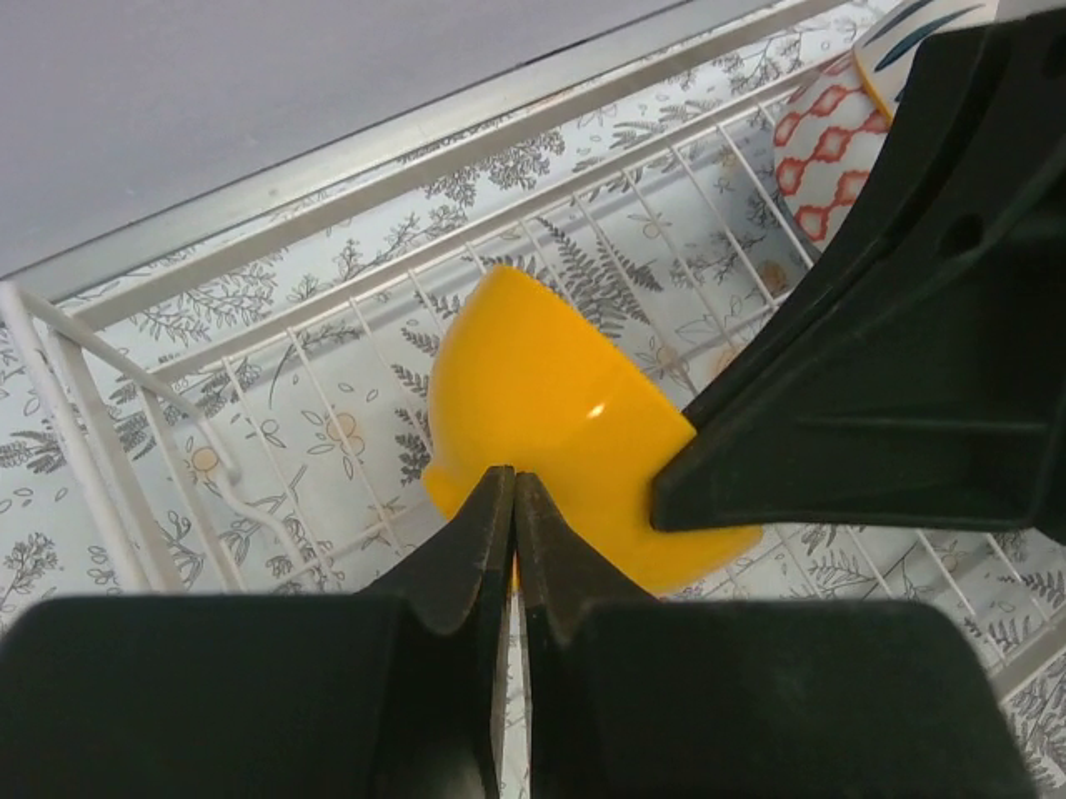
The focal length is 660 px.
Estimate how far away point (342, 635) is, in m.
0.03
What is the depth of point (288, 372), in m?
0.29
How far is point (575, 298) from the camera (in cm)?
31.6
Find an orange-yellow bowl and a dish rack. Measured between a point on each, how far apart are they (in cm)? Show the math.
Orange-yellow bowl: at (535, 392), depth ≈ 15.0 cm
Dish rack: at (250, 458), depth ≈ 27.8 cm
Offset across the image ≈ 12.1 cm
Depth offset = 27.8 - 15.0 = 12.8 cm
Distance = √(offset across the image² + depth offset²) = √(12.1² + 12.8²) = 17.6 cm
